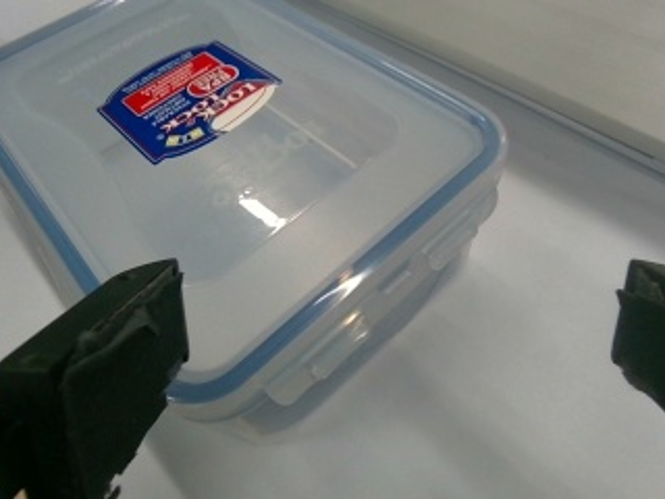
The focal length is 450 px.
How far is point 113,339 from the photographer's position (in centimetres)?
6.7

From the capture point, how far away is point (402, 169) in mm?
132

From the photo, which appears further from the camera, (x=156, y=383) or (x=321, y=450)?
(x=321, y=450)

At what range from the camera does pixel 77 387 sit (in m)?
0.059

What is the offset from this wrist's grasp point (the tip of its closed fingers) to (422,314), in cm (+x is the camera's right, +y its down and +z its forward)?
(2.0, 1.7, 6.5)

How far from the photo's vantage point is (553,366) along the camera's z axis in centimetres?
15.7

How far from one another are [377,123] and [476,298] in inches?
3.17

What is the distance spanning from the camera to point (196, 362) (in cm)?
10.7

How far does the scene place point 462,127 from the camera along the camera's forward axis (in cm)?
13.8

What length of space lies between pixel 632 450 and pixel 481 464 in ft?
0.160

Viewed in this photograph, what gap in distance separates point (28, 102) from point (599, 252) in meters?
0.226

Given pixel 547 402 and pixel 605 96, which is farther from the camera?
pixel 605 96

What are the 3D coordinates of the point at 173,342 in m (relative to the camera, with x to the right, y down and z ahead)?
(-0.028, 0.017, 0.082)

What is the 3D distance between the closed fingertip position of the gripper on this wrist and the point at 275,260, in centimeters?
3.2

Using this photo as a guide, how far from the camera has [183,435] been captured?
0.165m

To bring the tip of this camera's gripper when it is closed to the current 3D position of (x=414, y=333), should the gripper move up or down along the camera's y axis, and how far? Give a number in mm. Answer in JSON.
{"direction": "down", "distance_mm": 24}

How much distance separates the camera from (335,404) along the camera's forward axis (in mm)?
163

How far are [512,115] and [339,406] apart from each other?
0.555 ft

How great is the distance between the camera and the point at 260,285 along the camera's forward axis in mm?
116

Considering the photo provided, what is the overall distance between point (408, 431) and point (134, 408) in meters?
0.107

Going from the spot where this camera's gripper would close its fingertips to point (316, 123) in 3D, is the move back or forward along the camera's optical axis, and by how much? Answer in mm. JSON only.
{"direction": "forward", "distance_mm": 34}

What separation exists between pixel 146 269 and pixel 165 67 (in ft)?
0.368

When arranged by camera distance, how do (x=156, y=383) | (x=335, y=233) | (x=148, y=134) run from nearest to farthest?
(x=156, y=383), (x=335, y=233), (x=148, y=134)

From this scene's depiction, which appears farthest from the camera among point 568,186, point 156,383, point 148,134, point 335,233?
point 568,186

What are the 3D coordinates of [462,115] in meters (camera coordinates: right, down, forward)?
(0.041, -0.042, 0.140)

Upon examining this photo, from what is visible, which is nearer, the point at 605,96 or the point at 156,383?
the point at 156,383

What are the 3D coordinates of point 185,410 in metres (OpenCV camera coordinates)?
(-0.033, 0.037, 0.104)
